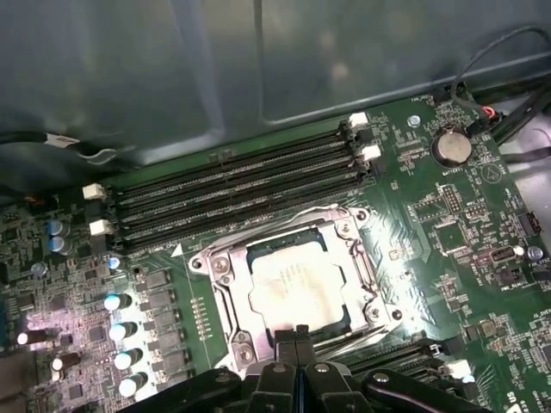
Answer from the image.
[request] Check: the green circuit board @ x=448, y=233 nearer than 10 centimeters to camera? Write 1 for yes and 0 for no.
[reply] 0
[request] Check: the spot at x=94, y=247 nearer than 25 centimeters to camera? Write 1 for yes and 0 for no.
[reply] 1
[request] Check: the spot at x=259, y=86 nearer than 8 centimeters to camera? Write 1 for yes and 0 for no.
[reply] 0
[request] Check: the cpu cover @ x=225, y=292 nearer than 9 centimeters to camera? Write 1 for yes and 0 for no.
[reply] 0
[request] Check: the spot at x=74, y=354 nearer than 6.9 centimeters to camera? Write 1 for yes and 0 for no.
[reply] 0
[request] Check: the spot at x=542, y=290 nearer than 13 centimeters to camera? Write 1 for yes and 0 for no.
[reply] 0
